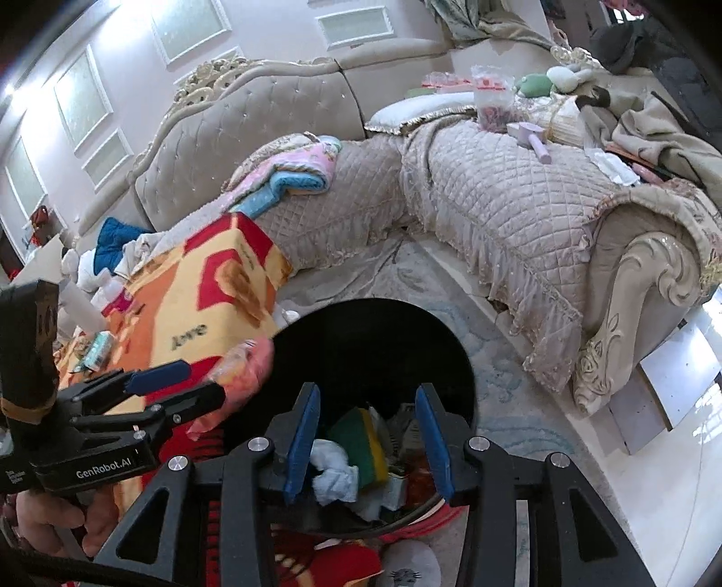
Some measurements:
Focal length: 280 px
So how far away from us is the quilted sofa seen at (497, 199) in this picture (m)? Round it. 0.55m.
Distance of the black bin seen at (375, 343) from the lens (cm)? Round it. 27cm.
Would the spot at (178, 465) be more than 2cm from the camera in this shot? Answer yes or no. Yes.
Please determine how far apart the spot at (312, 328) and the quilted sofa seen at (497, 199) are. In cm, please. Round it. 54cm.
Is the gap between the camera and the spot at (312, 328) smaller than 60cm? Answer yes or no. Yes.
